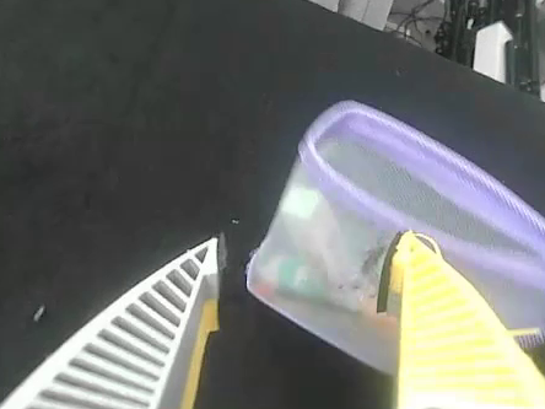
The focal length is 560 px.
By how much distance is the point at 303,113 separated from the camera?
453 millimetres

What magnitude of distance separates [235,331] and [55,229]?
13.4 cm

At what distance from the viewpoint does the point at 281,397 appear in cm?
37.0

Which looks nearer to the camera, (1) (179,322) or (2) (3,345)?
(1) (179,322)

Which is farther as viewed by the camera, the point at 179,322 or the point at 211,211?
the point at 211,211

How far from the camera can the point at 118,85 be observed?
1.364 feet

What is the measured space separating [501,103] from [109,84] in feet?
1.159

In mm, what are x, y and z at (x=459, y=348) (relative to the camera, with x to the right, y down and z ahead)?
(32, 25, 98)

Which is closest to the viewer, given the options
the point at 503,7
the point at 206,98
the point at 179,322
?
the point at 179,322

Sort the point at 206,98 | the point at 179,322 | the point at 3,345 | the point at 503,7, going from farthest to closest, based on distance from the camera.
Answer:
the point at 503,7 → the point at 206,98 → the point at 3,345 → the point at 179,322

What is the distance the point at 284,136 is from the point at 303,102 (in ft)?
0.129

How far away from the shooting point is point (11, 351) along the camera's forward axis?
0.337m

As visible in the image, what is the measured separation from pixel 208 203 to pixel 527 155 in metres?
0.299

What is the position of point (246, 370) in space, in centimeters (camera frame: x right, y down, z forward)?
(-1.7, 10.7, 37.0)

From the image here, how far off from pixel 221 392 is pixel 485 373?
29.3 centimetres

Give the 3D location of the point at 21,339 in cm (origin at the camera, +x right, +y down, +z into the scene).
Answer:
(-14.8, 7.9, 34.1)

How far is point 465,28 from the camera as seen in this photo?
1478 millimetres

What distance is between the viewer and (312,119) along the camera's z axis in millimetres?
453

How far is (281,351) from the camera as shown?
0.381m

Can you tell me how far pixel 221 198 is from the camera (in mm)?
407

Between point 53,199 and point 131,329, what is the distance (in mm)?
298

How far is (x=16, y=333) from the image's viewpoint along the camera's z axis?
341 mm

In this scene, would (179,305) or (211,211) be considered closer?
(179,305)
